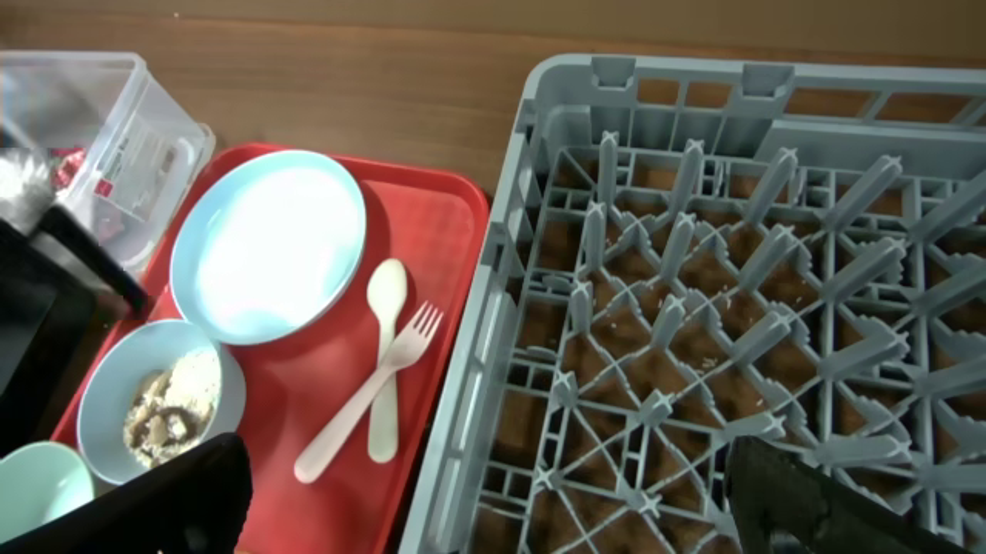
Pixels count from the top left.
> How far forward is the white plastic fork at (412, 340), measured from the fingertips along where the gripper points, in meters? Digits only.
0.251
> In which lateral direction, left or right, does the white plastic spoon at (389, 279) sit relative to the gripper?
left
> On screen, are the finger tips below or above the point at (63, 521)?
above
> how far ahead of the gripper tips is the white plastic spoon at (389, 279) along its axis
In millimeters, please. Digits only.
293
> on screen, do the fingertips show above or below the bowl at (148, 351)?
below
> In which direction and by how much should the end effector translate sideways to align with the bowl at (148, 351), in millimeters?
left by 272
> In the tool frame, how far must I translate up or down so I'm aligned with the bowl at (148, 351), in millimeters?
down by 147
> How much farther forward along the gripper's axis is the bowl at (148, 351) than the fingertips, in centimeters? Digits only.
26.0
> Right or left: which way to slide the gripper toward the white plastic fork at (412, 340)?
left
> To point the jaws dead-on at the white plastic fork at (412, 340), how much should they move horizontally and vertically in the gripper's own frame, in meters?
left by 0.059, down by 0.130
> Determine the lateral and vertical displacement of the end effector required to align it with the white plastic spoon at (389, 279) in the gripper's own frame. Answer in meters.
left by 0.082, down by 0.099
